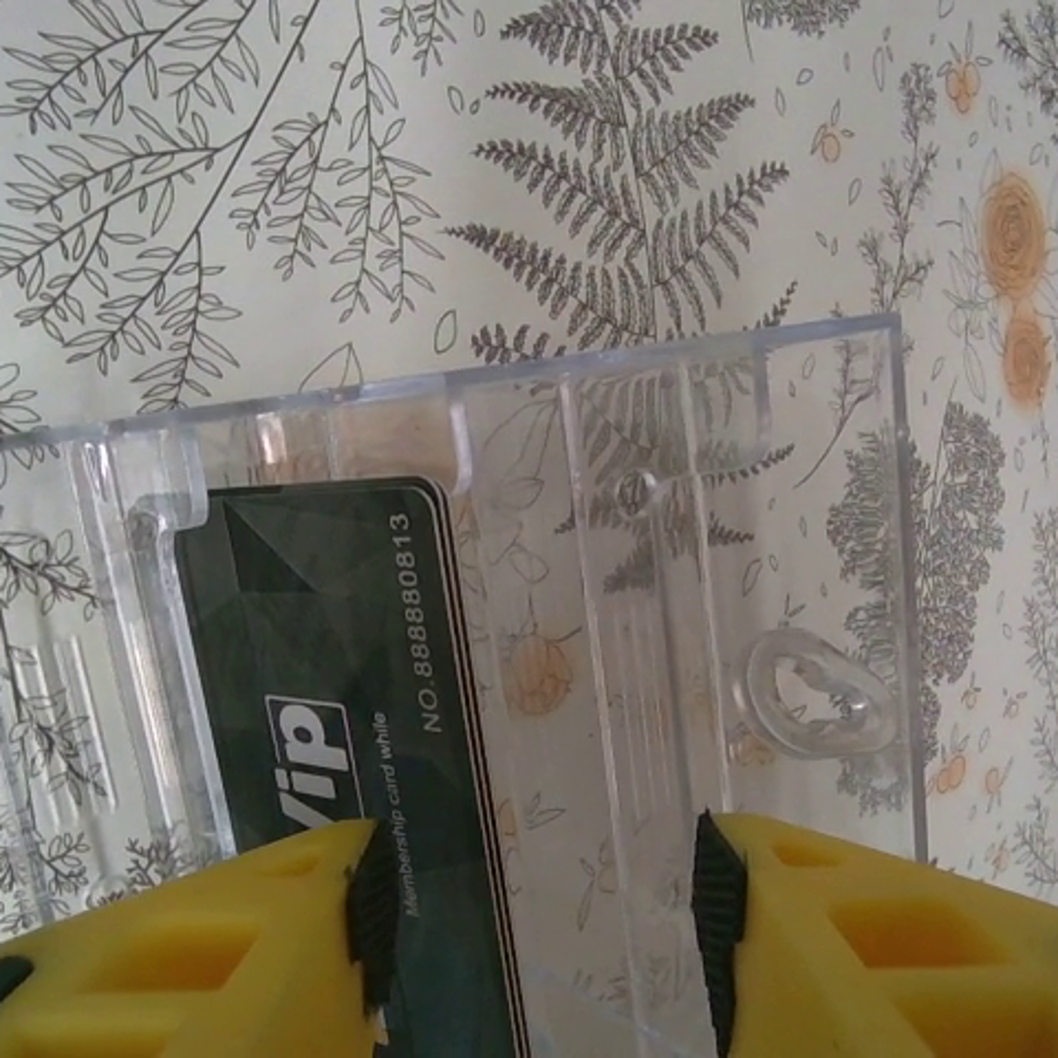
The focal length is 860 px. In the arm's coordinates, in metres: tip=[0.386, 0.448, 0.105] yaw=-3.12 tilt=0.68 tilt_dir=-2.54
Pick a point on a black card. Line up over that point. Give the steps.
Black card: at (347, 660)
Spot straight below the gripper: (481, 812)
Error right in the picture ≈ -0.011 m
Error up in the picture ≈ 0.018 m
Picture right, in the arm's axes = (cos(yaw), sin(yaw)) = (cos(-3.12), sin(-3.12)) = (-1.000, -0.022)
Picture up, in the arm's axes = (-sin(yaw), cos(yaw)) = (0.022, -1.000)
Move = error right × picture right + error up × picture up = -0.011 × (-1.000, -0.022) + 0.018 × (0.022, -1.000) = (0.011, -0.018) m
Goal = tip + move = (0.386, 0.448) + (0.011, -0.018) = (0.397, 0.430) m
Length of the move = √(0.011² + (-0.018)²) = 0.021 m
Already lined up (within 0.02 m)? 0.021 ≥ 0.02, so no
